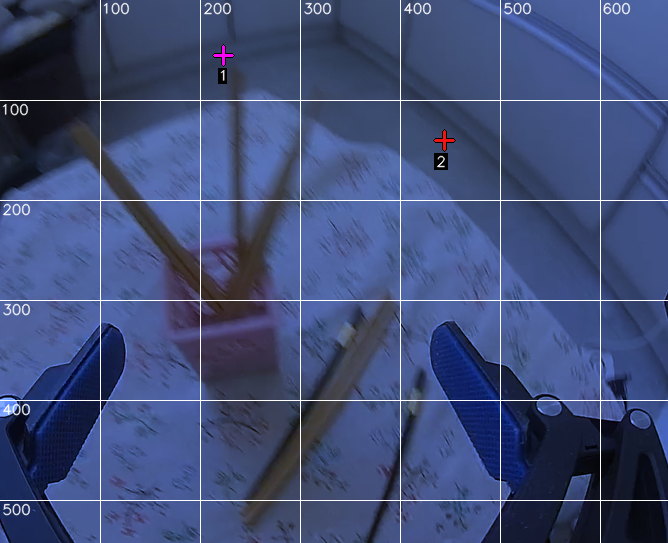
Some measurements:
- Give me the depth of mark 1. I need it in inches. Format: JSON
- {"result_in": 43}
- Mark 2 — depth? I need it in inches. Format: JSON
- {"result_in": 37}
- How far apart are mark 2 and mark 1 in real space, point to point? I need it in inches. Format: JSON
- {"result_in": 31}
